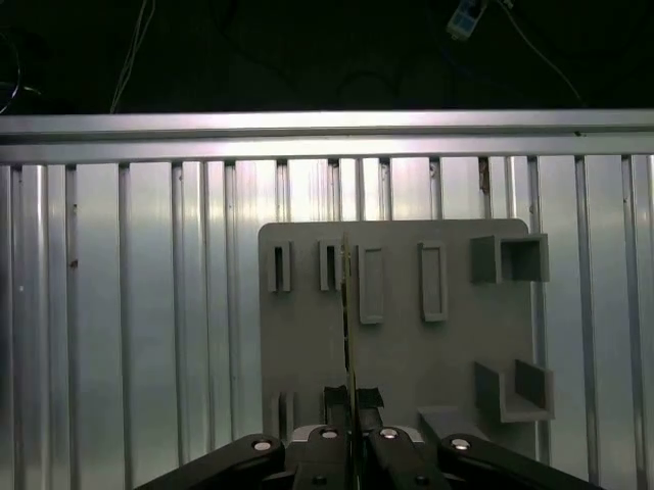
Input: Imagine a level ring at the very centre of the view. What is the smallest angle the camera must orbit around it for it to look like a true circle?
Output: 4 degrees
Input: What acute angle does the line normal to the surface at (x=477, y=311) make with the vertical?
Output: 1 degree
